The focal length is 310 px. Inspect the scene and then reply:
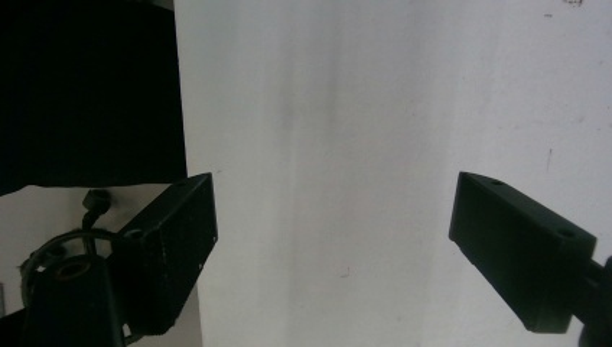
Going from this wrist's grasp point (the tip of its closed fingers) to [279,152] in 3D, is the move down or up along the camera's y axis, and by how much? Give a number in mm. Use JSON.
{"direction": "up", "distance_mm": 19}

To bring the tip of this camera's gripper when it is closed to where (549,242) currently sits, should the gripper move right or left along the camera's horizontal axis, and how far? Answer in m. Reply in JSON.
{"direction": "right", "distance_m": 0.042}

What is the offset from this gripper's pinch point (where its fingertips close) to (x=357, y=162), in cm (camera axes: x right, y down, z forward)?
(2.4, -1.3, 8.9)

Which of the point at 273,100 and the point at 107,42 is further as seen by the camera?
the point at 107,42

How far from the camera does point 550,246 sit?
0.065 metres

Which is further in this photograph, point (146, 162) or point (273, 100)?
point (146, 162)

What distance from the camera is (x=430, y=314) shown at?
22.6 cm

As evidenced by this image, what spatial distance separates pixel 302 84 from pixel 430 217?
0.123m

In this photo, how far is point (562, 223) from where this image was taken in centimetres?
6.8

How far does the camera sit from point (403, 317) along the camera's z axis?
225 millimetres

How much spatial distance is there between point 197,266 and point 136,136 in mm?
249

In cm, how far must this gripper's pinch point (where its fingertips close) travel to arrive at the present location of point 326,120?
9.2

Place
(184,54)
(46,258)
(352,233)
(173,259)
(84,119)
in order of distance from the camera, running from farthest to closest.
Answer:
(46,258)
(84,119)
(352,233)
(184,54)
(173,259)

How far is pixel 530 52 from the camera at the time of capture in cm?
19.5

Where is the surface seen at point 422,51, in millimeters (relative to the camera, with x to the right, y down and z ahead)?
(71, -74, 191)

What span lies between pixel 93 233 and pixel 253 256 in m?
0.721

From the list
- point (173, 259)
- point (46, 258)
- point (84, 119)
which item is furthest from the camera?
point (46, 258)

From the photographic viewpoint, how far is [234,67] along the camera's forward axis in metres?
0.186

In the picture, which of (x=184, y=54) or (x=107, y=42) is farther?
(x=107, y=42)

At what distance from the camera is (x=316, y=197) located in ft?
0.671

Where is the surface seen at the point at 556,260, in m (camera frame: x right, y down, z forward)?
(0.051, 0.018, 0.064)

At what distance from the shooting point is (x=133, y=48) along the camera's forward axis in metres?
0.285

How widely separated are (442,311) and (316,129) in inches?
6.31

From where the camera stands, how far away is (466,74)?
0.195m

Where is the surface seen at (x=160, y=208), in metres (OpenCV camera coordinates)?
(-0.035, 0.009, 0.076)

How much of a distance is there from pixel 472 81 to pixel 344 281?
6.11 inches

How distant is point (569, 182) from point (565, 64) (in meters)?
0.079
